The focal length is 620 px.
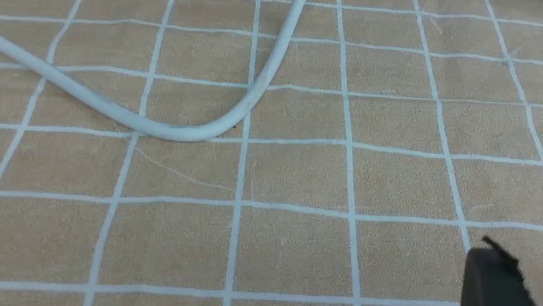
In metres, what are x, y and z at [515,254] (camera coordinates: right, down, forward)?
(0.102, 0.042, 0.252)

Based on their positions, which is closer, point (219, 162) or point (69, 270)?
point (69, 270)

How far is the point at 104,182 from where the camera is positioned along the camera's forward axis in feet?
0.867

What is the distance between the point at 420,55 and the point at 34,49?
202 millimetres

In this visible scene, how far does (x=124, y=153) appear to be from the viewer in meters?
0.275

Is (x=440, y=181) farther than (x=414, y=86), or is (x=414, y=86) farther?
(x=414, y=86)

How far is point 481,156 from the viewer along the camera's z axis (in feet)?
0.949

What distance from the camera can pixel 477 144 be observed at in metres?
0.295

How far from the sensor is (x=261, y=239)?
0.818 feet

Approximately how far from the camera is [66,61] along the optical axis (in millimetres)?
313

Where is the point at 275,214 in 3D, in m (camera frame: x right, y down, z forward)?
(0.002, 0.026, 0.258)

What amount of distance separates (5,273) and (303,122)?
0.457 ft

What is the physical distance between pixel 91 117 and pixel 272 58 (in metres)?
0.093

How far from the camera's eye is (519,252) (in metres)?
0.253

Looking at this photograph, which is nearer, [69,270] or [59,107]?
[69,270]

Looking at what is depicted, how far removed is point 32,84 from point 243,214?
0.123m

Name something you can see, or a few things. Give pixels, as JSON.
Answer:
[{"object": "white cord", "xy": [265, 73]}]

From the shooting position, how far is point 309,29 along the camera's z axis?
1.141ft
